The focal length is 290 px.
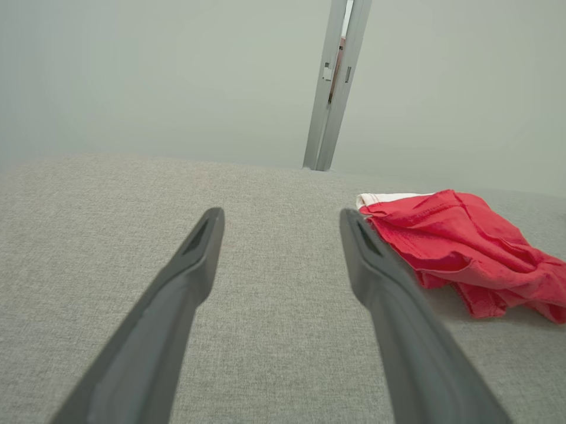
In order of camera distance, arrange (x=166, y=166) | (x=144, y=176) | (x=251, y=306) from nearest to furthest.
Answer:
(x=251, y=306), (x=144, y=176), (x=166, y=166)

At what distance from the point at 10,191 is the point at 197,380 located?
0.337 metres

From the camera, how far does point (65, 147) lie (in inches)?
28.53

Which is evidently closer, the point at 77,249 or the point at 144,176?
the point at 77,249

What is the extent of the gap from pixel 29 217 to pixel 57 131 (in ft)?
1.863

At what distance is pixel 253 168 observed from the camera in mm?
453

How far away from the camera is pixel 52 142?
28.27 inches

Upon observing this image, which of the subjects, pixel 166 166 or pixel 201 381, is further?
pixel 166 166

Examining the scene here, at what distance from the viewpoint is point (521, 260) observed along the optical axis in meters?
0.249

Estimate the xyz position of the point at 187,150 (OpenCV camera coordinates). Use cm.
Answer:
(-25.6, -16.6, 74.9)

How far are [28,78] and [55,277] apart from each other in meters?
0.690

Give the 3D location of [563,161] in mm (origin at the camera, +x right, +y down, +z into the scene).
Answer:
(806, -145, 818)

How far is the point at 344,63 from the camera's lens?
2.131 feet

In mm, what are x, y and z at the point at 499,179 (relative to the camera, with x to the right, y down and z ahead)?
(633, -96, 844)

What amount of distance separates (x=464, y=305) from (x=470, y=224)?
7.2 centimetres

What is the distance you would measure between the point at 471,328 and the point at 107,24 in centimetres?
80.9

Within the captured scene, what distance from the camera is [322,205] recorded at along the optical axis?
36.5 cm

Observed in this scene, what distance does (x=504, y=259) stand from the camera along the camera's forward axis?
0.800 feet

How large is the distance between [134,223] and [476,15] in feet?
2.591

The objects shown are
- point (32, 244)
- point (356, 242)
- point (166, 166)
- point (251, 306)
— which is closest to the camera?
point (356, 242)

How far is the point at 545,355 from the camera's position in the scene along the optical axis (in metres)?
0.231

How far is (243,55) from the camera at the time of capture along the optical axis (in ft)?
2.064
